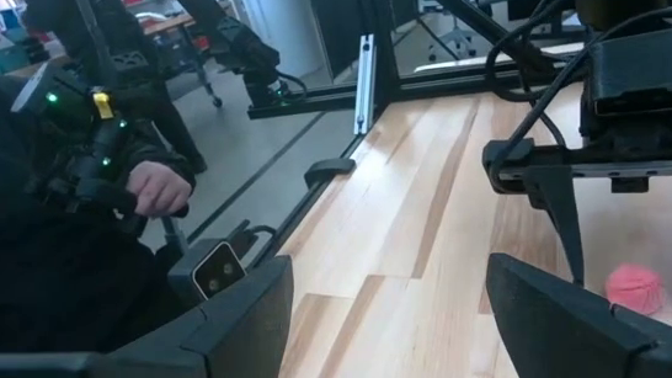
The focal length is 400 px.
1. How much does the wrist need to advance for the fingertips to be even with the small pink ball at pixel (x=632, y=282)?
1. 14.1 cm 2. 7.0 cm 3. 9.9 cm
3
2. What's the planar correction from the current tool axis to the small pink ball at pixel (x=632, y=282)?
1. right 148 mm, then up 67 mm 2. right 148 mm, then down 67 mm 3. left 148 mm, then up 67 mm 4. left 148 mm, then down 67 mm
2
